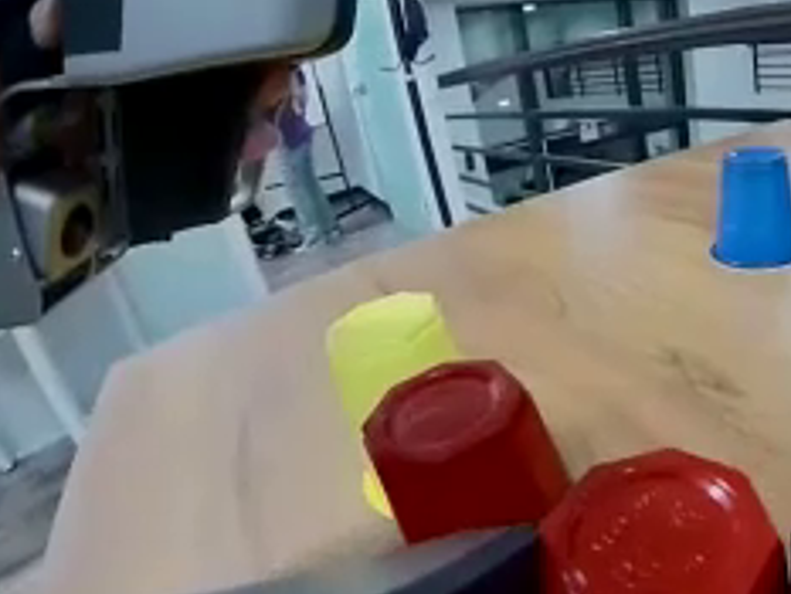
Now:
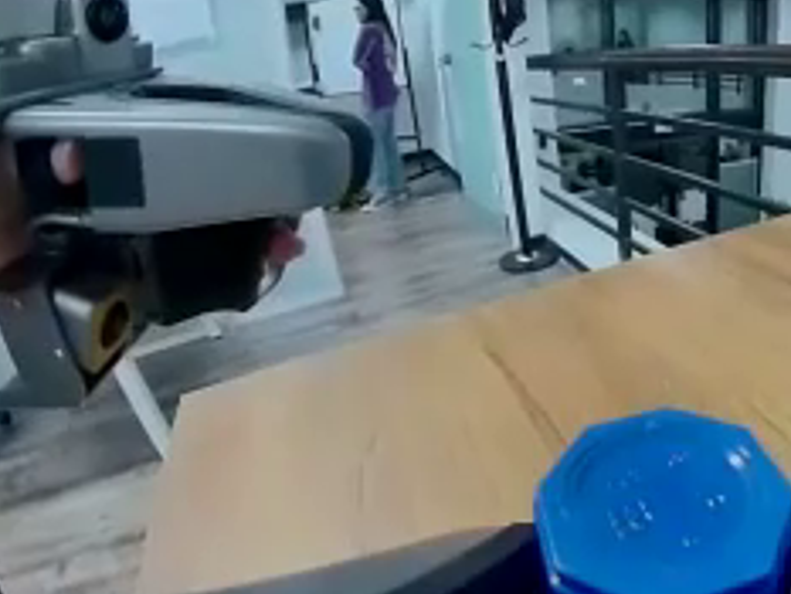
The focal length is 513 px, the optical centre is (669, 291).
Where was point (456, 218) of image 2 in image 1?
[387, 241]
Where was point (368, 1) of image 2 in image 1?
hidden
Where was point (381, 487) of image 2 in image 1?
[273, 383]
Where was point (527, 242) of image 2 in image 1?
hidden
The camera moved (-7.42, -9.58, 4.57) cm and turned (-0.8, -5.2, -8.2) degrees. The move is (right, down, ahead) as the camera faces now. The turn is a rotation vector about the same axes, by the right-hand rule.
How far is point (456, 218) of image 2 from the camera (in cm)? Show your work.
Match in image 1: (387, 241)
Lens distortion: too large to triangulate
Estimated depth ≈ 320.0 cm
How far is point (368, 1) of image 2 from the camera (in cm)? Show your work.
Match in image 1: hidden, so can't triangulate
Estimated depth ≈ 312.7 cm
